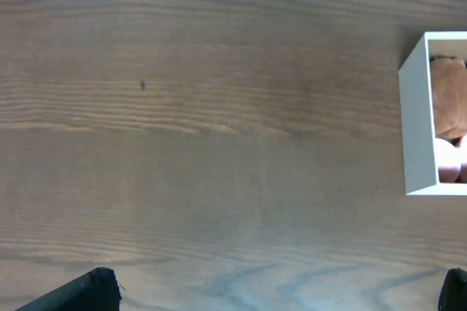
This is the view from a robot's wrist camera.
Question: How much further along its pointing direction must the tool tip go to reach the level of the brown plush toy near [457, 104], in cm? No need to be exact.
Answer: 33 centimeters.

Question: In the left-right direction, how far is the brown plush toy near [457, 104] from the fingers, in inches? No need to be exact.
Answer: 9 inches to the right.

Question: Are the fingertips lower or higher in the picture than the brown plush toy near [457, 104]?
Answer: Lower.

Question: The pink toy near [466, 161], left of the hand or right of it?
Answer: Right.

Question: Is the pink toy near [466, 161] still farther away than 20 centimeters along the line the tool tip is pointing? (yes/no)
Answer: Yes.

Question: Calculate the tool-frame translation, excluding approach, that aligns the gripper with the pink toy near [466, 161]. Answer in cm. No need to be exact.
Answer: 25 centimeters to the right / 11 centimeters down.

